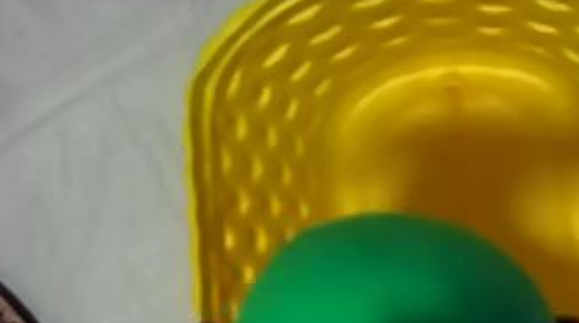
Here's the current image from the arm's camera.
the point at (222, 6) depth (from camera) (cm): 36.1
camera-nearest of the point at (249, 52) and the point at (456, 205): point at (249, 52)
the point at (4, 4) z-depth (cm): 41.7
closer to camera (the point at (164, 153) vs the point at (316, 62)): point at (316, 62)
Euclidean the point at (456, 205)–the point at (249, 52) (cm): 12.3
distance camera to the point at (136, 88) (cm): 37.0
